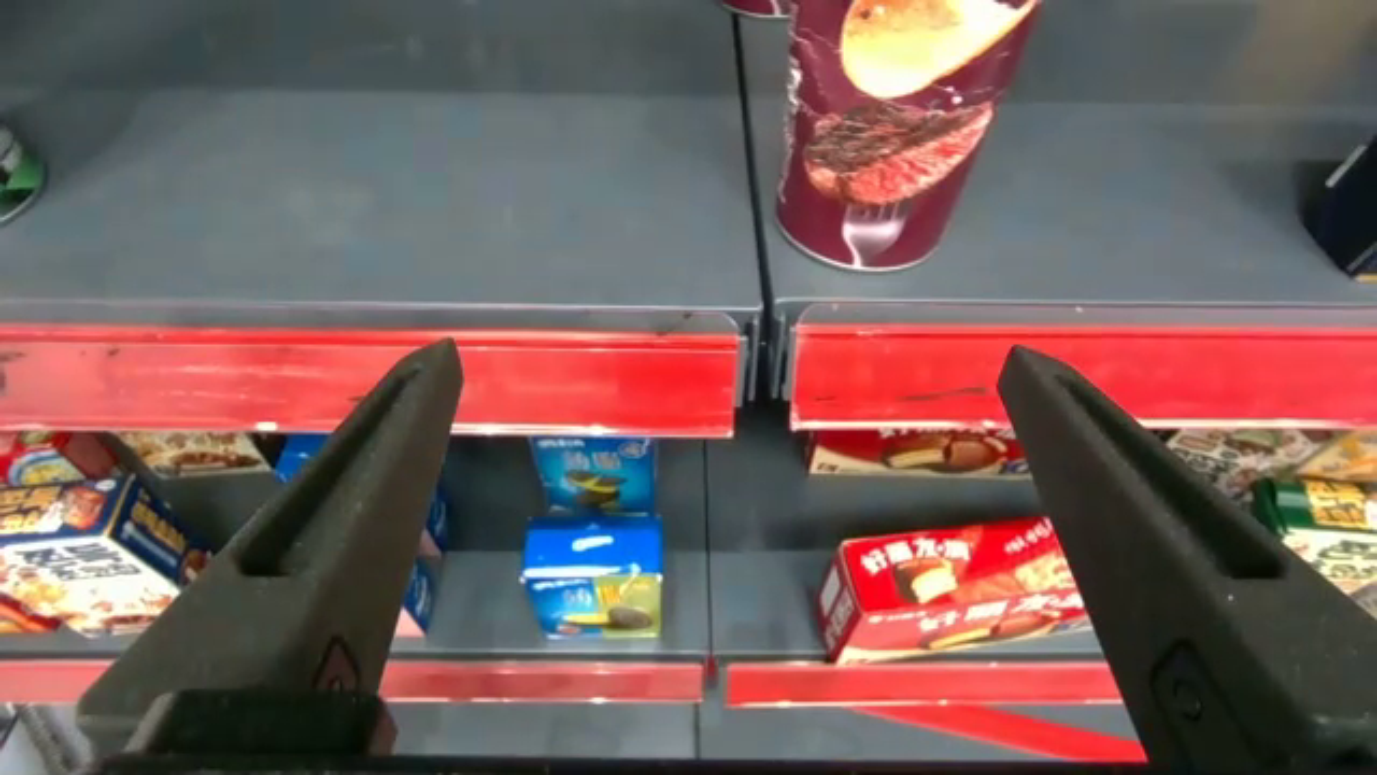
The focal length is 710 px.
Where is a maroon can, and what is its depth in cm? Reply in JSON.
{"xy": [900, 63], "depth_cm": 19.3}
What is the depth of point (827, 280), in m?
0.249
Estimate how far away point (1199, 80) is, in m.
0.323
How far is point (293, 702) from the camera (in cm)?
6.2
